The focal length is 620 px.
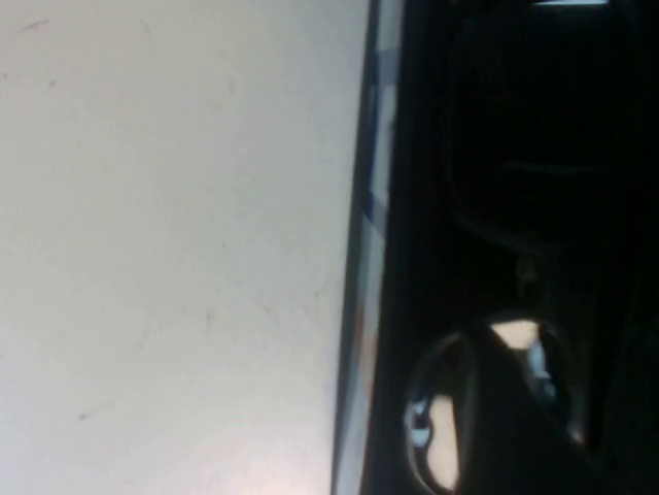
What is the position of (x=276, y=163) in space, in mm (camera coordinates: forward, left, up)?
(166, 14, 26)

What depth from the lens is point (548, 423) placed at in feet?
0.272

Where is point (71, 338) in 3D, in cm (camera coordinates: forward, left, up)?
(17.3, 7.0, -2.1)

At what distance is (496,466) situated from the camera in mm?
73

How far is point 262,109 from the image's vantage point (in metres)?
0.163

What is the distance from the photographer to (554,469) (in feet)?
0.237

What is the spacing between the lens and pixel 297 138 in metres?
0.165

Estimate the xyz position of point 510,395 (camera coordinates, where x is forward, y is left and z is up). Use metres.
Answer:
(0.089, -0.026, -0.019)

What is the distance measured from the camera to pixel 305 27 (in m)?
0.160

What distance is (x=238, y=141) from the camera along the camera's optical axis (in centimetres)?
16.4

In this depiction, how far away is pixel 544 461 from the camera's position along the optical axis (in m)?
0.074

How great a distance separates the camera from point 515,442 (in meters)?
0.078
